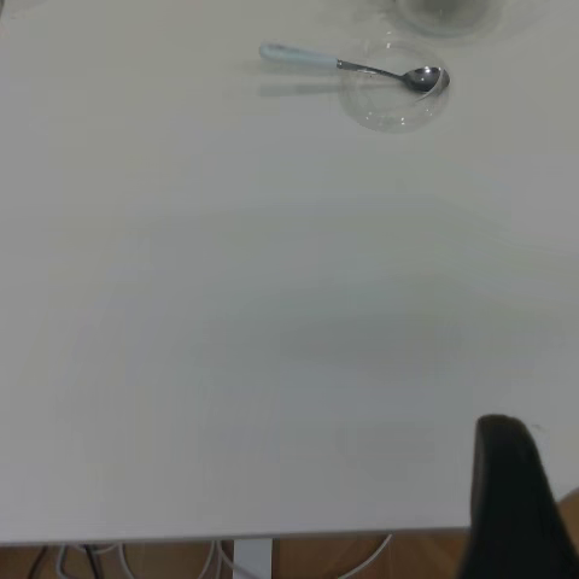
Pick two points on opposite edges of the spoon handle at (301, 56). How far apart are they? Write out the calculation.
Real span ~ 6.3 cm
Edge pixels: (259, 49), (336, 62)
Apparent span = sqrt((336 - 259)**2 + (62 - 49)**2) = 78 px
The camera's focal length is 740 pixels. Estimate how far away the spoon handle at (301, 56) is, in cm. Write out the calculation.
Distance from the camera = focal length * real span / apparent span = 740 * 6.3 / 78 = 59.8 cm
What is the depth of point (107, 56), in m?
0.609
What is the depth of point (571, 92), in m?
0.583
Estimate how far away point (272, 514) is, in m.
0.446
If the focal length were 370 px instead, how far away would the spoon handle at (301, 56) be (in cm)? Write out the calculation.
Distance from the camera = focal length * real span / apparent span = 370 * 6.3 / 78 = 29.9 cm
